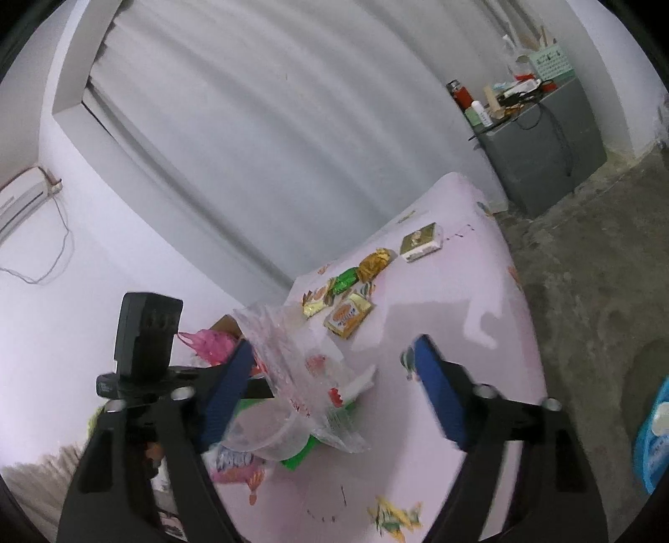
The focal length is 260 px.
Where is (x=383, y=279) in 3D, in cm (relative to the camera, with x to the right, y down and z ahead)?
(9.1, 0.7, 45.7)

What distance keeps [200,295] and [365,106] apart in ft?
3.83

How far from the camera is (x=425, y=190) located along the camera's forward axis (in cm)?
95.0

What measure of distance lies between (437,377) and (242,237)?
1.28m

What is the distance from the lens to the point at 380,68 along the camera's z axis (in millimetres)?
679

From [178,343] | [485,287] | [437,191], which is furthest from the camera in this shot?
[178,343]

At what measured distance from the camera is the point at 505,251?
32.8 centimetres

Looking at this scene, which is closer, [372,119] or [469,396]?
[469,396]

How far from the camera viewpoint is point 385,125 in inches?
32.29

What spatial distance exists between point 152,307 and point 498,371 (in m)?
0.32

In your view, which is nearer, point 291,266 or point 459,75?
point 459,75

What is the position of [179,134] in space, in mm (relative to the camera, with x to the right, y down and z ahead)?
(-715, -657, 910)

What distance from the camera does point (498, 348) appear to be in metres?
0.21

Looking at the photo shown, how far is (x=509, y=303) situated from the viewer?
246 mm

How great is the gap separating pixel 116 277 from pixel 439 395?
1.78m

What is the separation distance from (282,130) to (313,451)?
103.0 centimetres

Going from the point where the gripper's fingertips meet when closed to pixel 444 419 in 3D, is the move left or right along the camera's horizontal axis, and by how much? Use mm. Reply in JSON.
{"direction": "right", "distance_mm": 40}

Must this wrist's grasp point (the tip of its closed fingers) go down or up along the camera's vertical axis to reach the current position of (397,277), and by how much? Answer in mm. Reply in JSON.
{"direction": "up", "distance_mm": 32}

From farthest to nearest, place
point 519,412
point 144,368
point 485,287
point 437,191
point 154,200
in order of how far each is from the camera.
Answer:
point 154,200, point 437,191, point 485,287, point 144,368, point 519,412

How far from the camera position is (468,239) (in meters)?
0.35

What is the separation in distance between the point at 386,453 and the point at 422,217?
1.475 ft

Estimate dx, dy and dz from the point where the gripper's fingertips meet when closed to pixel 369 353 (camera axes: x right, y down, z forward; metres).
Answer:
(0.051, 0.073, 0.218)

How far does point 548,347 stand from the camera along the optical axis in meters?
0.49

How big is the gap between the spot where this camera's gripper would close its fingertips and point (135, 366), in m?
0.17

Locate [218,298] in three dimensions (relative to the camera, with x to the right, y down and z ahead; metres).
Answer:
(-0.587, 0.116, 1.224)

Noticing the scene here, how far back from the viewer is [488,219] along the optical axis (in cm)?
39.9
